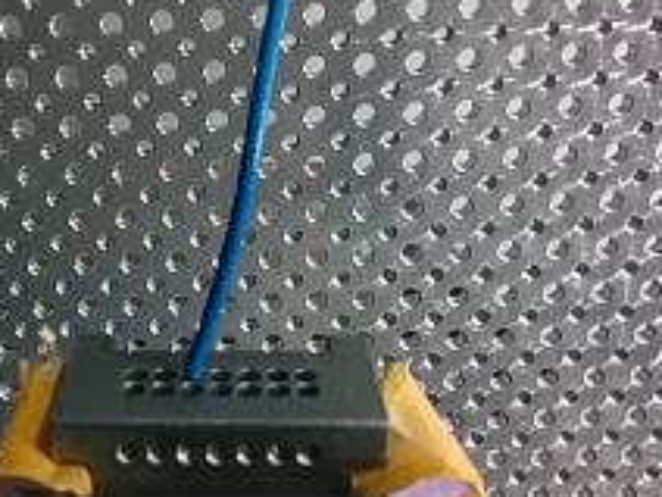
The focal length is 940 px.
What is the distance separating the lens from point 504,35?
0.380 m

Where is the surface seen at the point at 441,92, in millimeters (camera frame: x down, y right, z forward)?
(-62, 43, 385)

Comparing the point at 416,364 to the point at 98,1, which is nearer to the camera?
the point at 98,1

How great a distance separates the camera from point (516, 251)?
0.410 meters

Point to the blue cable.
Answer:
(251, 145)

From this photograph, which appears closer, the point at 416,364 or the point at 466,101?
the point at 466,101

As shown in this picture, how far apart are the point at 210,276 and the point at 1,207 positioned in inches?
3.68

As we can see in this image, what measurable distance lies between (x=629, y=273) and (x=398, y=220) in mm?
101

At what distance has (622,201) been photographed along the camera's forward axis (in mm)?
407

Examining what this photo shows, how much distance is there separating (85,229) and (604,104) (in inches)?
8.51

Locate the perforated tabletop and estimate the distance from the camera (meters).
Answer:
(554, 176), 0.401 meters

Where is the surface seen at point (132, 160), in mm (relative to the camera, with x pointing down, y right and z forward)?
(-36, -81, 381)

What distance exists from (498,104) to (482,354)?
4.33 inches

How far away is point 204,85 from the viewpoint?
0.374 m

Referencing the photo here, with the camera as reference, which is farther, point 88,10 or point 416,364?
point 416,364

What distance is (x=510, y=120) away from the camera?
0.391m

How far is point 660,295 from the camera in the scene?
423mm

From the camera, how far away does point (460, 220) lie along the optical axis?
403 mm

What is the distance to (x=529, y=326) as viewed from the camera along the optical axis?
0.422 meters
